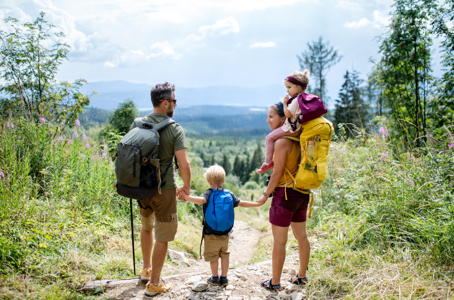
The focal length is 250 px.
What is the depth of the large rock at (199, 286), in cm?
276.4
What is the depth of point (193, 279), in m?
2.930
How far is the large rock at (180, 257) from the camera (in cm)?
406.6
